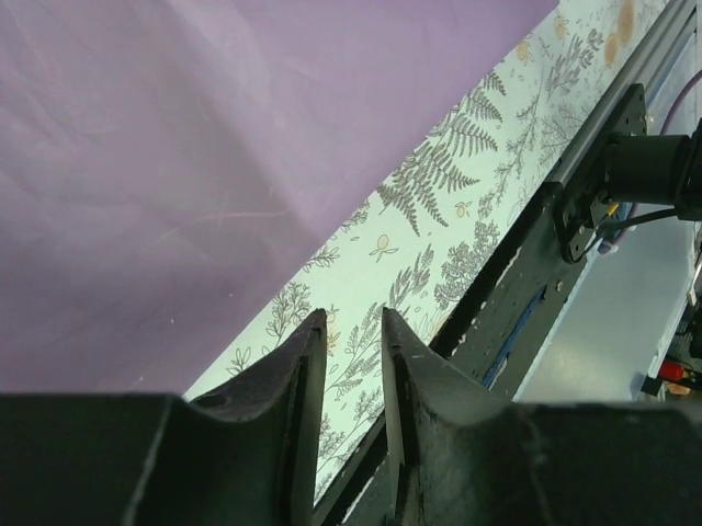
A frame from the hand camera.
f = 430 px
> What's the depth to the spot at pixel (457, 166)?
about 28 cm
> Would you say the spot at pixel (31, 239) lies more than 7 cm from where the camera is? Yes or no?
yes
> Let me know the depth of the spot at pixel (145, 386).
about 17 cm
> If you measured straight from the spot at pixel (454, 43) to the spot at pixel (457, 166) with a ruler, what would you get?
about 7 cm
